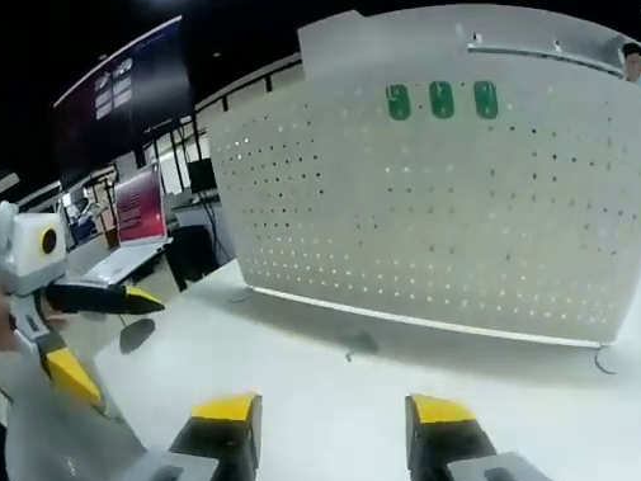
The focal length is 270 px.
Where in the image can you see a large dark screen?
(123, 93)

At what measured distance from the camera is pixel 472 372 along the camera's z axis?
0.264 meters

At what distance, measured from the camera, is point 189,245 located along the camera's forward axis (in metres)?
2.608

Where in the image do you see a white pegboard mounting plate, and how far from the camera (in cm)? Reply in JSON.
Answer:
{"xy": [452, 213], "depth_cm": 29.5}

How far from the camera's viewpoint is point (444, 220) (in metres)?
0.303

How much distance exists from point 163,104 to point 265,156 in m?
0.425

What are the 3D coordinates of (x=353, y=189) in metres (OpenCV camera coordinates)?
(0.044, -0.069, 0.356)

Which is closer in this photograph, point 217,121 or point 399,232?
point 399,232

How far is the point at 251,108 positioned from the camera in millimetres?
392

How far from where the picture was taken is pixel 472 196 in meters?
0.273

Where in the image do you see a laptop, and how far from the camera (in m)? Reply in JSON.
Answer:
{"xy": [136, 207], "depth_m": 0.738}

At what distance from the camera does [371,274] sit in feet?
1.284

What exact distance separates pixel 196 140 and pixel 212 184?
9.077ft

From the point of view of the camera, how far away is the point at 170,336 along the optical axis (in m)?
0.443

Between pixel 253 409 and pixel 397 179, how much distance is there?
29.8cm

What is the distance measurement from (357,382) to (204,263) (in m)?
2.672

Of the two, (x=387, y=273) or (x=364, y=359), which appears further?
(x=387, y=273)

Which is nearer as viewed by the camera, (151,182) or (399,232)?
(399,232)

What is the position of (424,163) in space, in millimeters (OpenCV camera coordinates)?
(121, -94, 291)

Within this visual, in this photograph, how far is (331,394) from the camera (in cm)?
28.4
